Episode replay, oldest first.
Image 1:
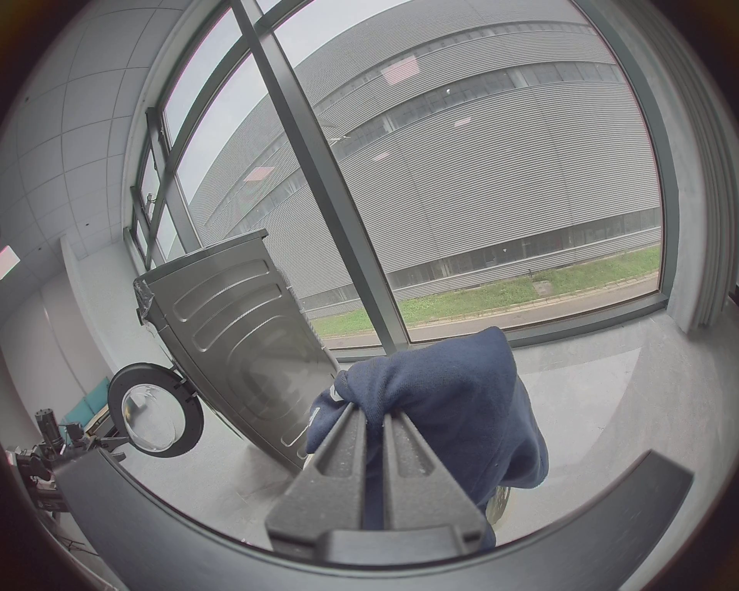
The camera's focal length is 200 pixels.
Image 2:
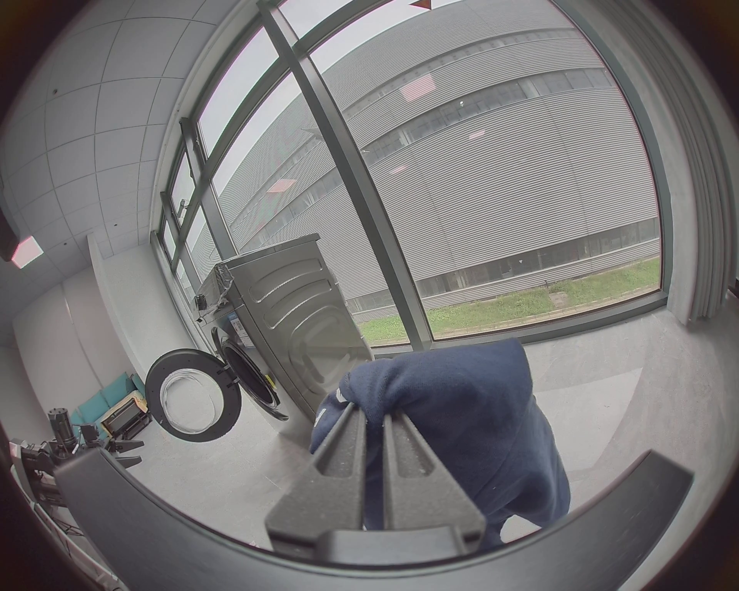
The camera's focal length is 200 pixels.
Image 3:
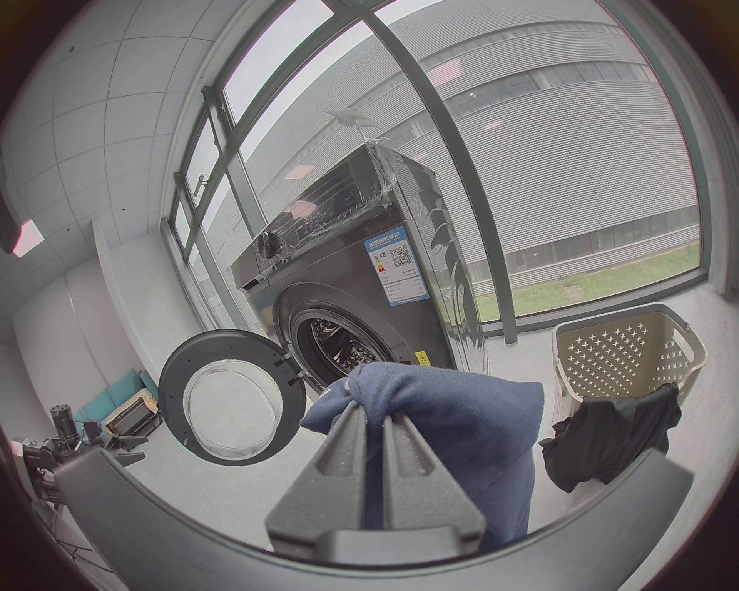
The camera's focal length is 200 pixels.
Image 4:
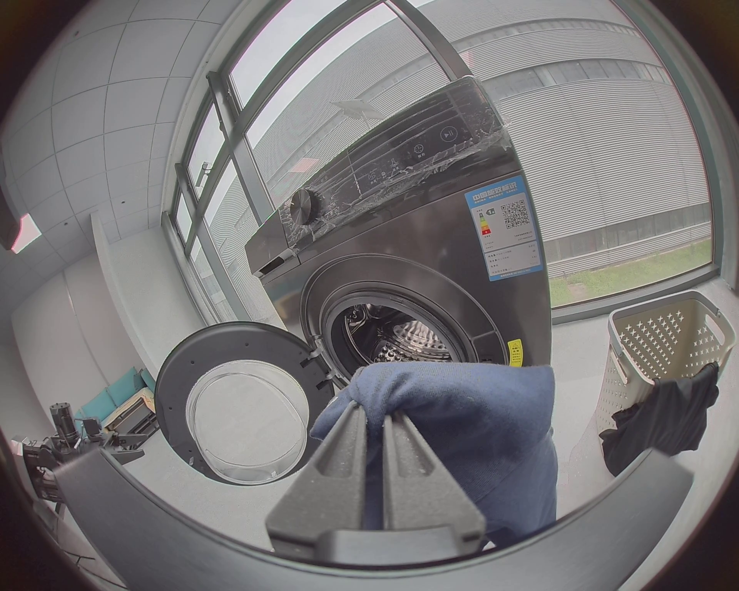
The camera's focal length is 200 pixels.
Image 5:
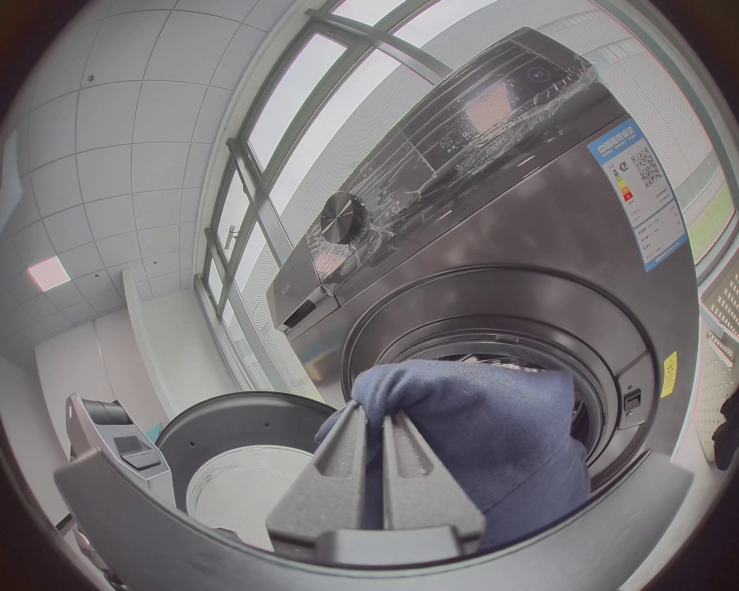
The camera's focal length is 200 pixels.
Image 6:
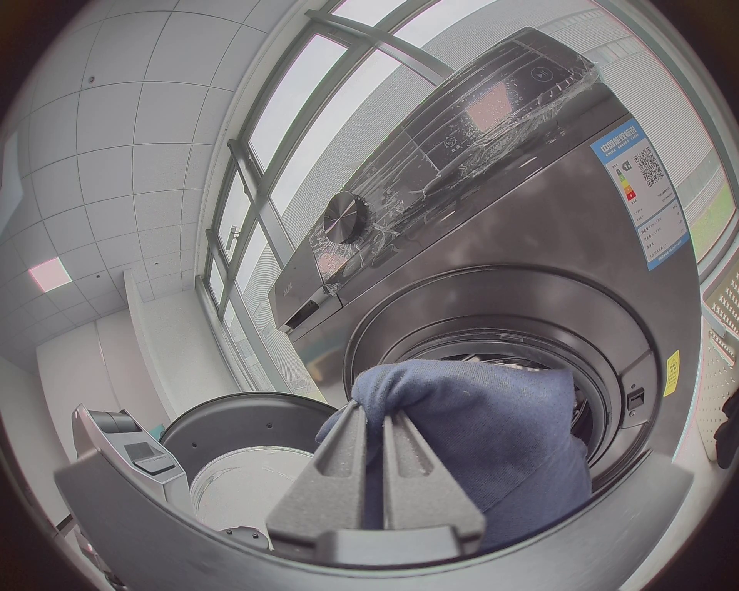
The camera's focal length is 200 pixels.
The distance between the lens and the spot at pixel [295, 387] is 87 inches.
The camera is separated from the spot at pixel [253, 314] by 92 inches.
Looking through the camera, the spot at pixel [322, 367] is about 14 inches away.
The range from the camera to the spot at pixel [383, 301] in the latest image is 9 inches.
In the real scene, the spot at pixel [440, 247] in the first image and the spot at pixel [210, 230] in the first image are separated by 66 inches, point to point.
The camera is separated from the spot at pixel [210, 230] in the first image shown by 51 inches.
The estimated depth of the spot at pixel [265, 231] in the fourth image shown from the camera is 15 inches.
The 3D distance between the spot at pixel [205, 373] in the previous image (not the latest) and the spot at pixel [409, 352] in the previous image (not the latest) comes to 159 inches.
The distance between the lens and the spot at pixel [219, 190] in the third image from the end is 65 inches.
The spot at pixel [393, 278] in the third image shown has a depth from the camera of 12 inches.
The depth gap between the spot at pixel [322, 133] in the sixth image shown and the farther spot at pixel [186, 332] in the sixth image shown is 66 inches.
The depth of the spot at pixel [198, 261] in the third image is 102 inches.
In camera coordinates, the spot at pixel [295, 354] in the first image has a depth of 23 inches.
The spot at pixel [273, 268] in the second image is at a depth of 22 inches.
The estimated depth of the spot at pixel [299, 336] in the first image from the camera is 24 inches.
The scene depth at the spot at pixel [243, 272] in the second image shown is 19 inches.
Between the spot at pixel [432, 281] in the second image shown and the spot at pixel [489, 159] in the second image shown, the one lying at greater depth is the spot at pixel [432, 281] in the second image shown.
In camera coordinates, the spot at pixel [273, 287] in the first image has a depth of 23 inches.
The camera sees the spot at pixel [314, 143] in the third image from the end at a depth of 40 inches.
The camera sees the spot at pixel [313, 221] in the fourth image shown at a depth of 12 inches.
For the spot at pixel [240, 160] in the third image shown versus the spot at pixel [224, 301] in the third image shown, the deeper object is the spot at pixel [224, 301] in the third image shown.
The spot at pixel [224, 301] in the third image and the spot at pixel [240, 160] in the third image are 75 inches apart.
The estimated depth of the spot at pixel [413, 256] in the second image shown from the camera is 40 inches.
